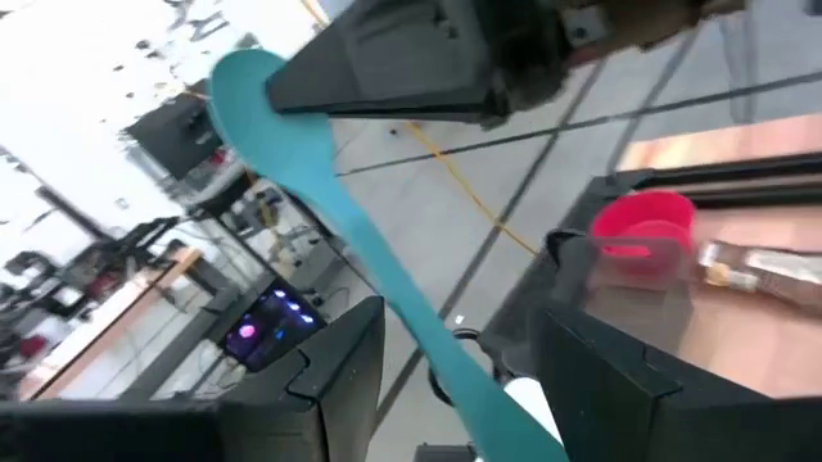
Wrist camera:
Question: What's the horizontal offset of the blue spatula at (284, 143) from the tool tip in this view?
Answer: left by 5.7 cm

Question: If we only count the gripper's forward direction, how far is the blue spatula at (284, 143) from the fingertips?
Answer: 5.5 cm

